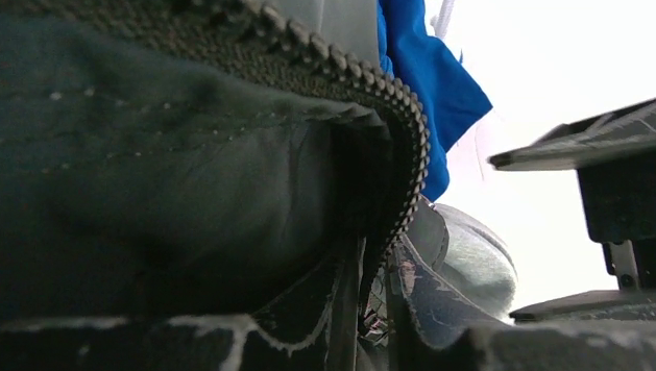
From the camera, how far is the zipper teeth at (271, 27)? ~3.0 inches.
Which is the more distant of the spot at pixel (541, 365) and the spot at pixel (113, 110)? The spot at pixel (113, 110).
Can you see whether the spot at pixel (638, 155) or the spot at pixel (514, 157) is farther from the camera? The spot at pixel (638, 155).
please estimate depth for the spot at pixel (537, 9) ~17.9 inches.
What distance separates the spot at pixel (142, 93) from the camera? ~3.3 inches.
how far away is the spot at pixel (514, 157) from the zipper teeth at (271, 27) ~4.5 inches.
Can you measure the spot at pixel (537, 9) to the spot at pixel (541, 365)? ~20.2 inches.
Give me the range from the camera to the spot at pixel (644, 182). ~7.6 inches.
